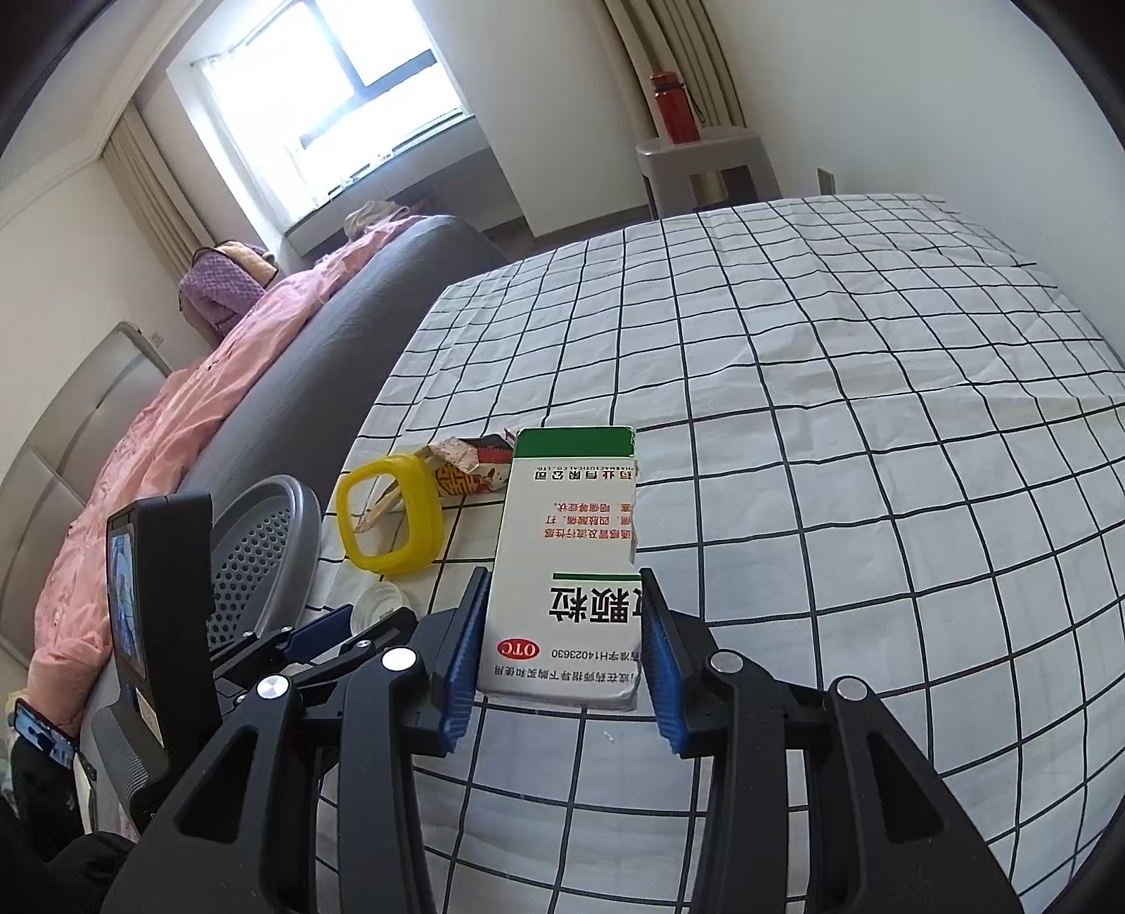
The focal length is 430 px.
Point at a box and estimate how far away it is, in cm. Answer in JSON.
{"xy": [564, 601], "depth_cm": 10.1}
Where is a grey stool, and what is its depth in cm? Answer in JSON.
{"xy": [669, 166], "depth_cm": 74.0}
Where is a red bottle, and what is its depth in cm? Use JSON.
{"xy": [673, 106], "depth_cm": 68.9}
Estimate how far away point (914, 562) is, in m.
0.136
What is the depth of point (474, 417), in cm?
31.7
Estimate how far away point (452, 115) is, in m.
1.773
